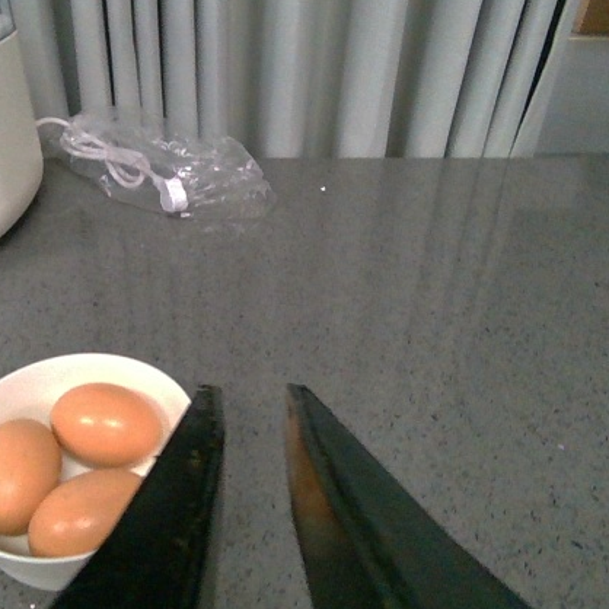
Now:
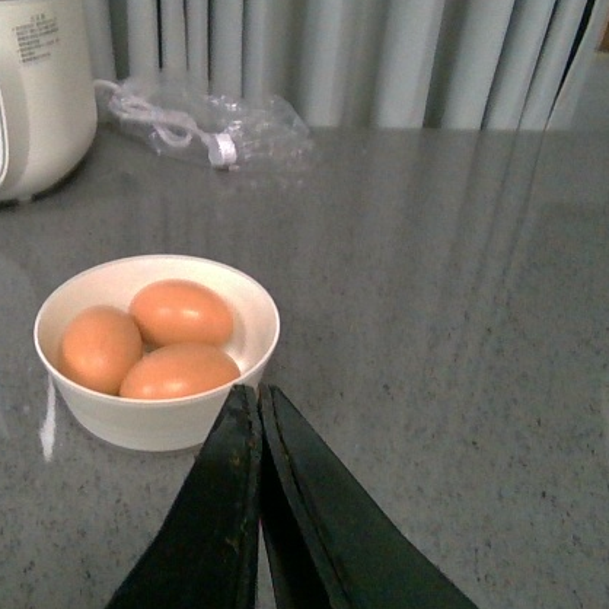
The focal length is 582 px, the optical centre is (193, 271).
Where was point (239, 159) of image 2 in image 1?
[190, 207]
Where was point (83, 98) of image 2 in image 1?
[24, 149]
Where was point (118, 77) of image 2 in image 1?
[69, 112]
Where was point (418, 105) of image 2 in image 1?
[381, 133]
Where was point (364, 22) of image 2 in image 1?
[323, 51]
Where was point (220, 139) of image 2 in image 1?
[171, 185]
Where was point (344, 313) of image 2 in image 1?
[285, 399]
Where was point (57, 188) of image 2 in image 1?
[1, 242]
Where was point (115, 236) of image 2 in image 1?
[55, 304]
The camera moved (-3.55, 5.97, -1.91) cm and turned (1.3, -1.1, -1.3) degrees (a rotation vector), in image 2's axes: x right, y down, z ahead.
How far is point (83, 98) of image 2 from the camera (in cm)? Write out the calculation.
Same point in image 1: (24, 149)
Lens distortion: small
Without the rotation = (24, 149) rotated by (-1.3, 1.1, 1.3) degrees = (39, 160)
Shift in y = 160 − 98 = 62 px
Pixels from centre = 160 − 271 = -111 px
Depth = (focal length × move down − pixels from centre × move ahead) / shift = (582 × 5.97 − (-111) × (-1.91)) / 62 = (3474.54 − 212.01) / 62 = 3262.53 / 62 = 52.6 cm
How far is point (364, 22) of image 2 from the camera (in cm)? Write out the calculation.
Same point in image 1: (323, 51)
Lens distortion: small
Without the rotation = (323, 51) rotated by (-1.3, 1.1, 1.3) degrees = (338, 68)
Shift in y = 68 − 22 = 46 px
Pixels from centre = 68 − 271 = -203 px
Depth = (focal length × move down − pixels from centre × move ahead) / shift = (582 × 5.97 − (-203) × (-1.91)) / 46 = (3474.54 − 387.73) / 46 = 3086.81 / 46 = 67.1 cm
